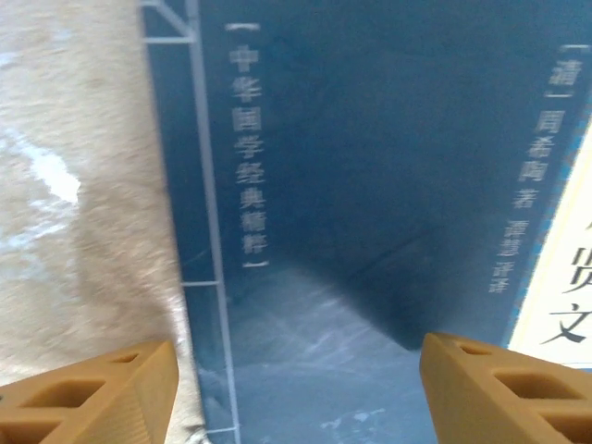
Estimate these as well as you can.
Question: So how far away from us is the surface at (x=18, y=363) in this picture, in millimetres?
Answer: 92 mm

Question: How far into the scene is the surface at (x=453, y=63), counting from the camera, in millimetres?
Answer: 71 mm

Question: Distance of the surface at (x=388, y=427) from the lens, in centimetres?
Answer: 11.7 cm

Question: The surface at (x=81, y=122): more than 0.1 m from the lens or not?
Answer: no

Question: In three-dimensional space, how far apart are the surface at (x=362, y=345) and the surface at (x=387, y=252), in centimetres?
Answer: 2.9 cm

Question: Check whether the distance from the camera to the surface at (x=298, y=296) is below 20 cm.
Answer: yes

